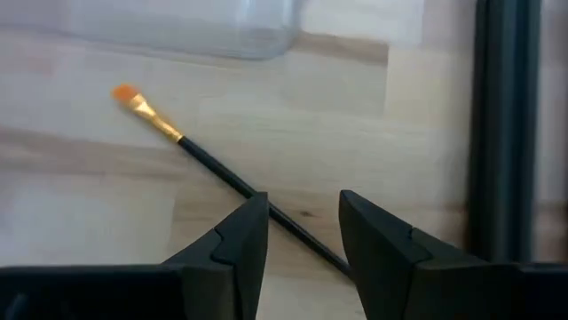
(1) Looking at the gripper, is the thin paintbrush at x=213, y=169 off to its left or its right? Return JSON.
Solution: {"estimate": "left"}
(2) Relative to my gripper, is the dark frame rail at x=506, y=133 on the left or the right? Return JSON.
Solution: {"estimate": "right"}
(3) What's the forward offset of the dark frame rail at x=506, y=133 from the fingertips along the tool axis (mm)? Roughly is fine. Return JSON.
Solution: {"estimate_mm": 43}
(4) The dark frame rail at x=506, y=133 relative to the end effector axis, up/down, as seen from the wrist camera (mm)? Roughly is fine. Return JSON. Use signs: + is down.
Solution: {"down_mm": -17}
